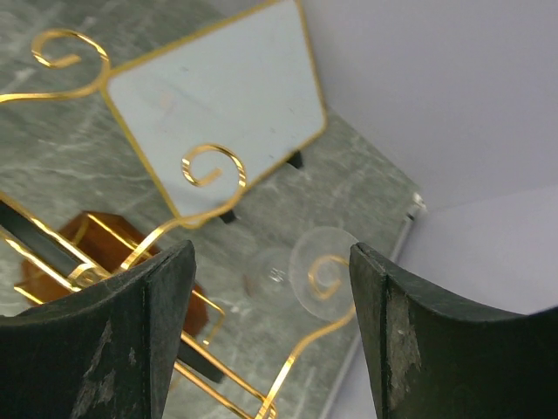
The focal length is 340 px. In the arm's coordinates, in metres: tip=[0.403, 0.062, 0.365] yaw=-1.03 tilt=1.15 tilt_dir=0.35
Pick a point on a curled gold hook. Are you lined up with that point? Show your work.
Curled gold hook: pixel (90, 89)
Spot straight below the gripper: (180, 271)
Error right in the picture ≈ -0.140 m
Error up in the picture ≈ 0.240 m
Picture right, in the arm's axes = (cos(yaw), sin(yaw)) = (cos(-1.03), sin(-1.03)) = (0.515, -0.857)
Picture up, in the arm's axes = (-sin(yaw), cos(yaw)) = (0.857, 0.515)
Move = error right * picture right + error up * picture up = -0.140 * (0.515, -0.857) + 0.240 * (0.857, 0.515) = (0.134, 0.244) m
New position = tip + move = (0.403, 0.062) + (0.134, 0.244) = (0.537, 0.306) m
Length of the move = sqrt(0.134^2 + 0.244^2) = 0.278 m
Lined up (within 0.02 m)? 0.278 >= 0.02, so no
